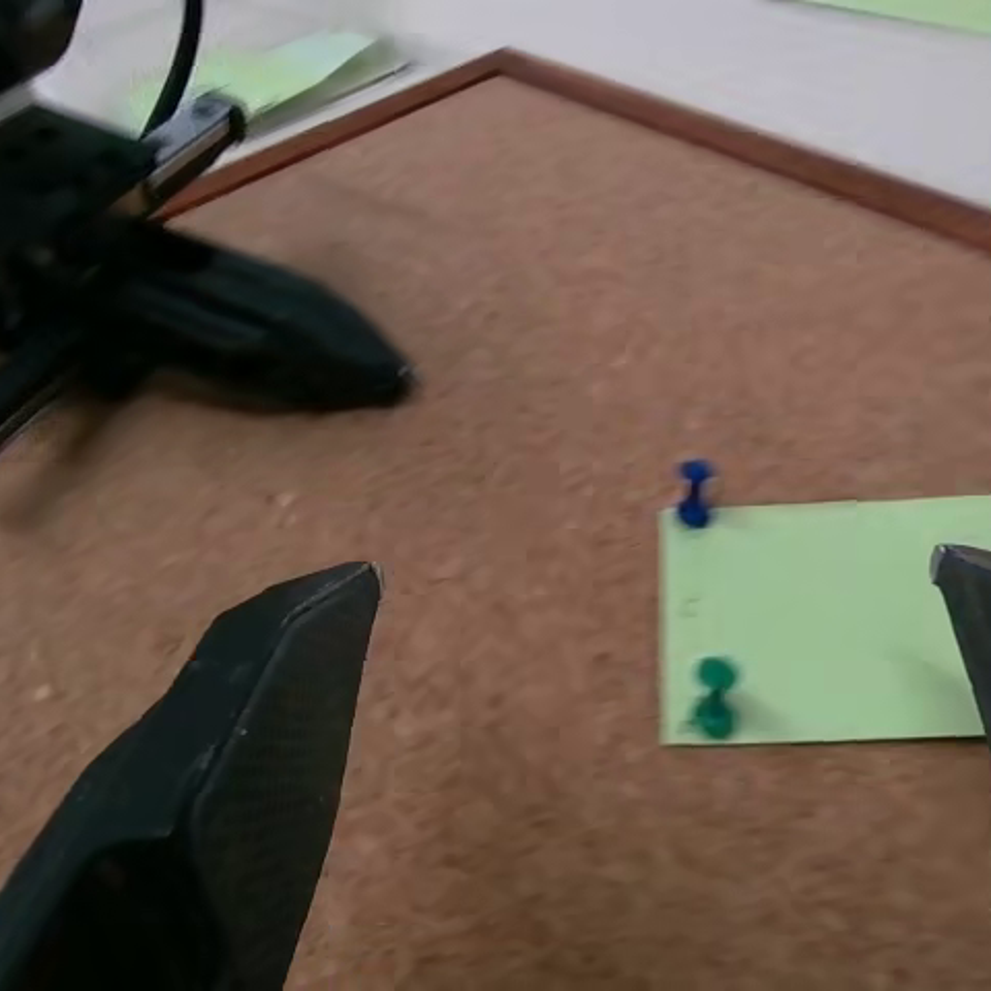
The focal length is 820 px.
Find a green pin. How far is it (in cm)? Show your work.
Pixel: (713, 717)
Edges: (713, 737), (717, 657)
Span in pixels = sqrt((717 - 713)^2 + (737 - 657)^2) = 80 px
Actual span ≈ 1.3 cm
Distance = focal length * actual span / span in pixels = 820 * 1.3 / 80 = 13.3 cm
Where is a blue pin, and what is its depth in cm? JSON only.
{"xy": [696, 515], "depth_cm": 16.2}
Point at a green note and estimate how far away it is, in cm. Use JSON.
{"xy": [814, 597], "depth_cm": 14.9}
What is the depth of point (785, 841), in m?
0.121
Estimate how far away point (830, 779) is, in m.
0.127
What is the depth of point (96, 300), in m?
0.190
